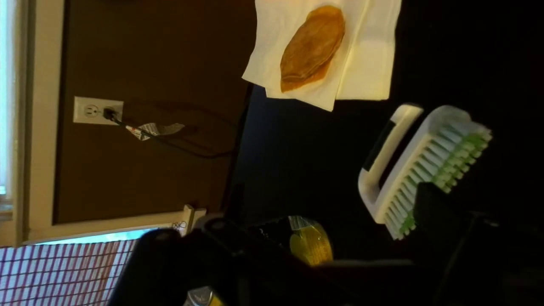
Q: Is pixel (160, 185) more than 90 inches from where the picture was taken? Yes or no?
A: no
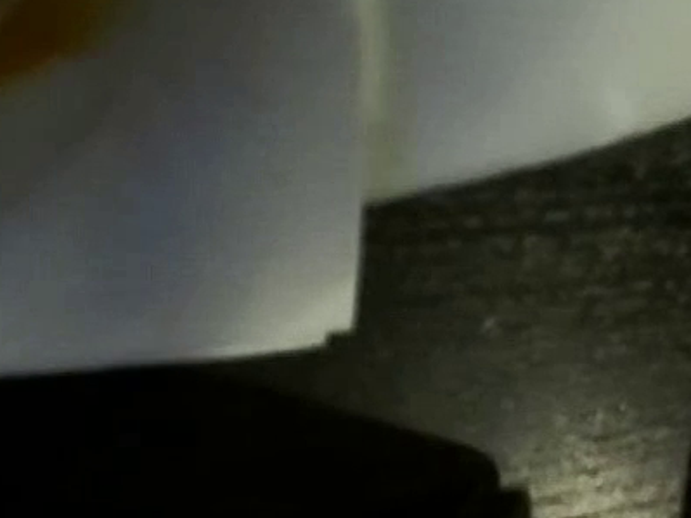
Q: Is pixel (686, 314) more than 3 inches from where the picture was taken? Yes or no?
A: yes
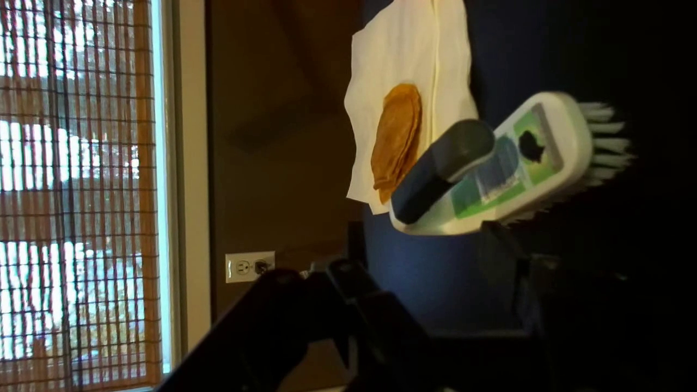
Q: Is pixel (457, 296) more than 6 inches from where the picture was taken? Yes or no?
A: yes
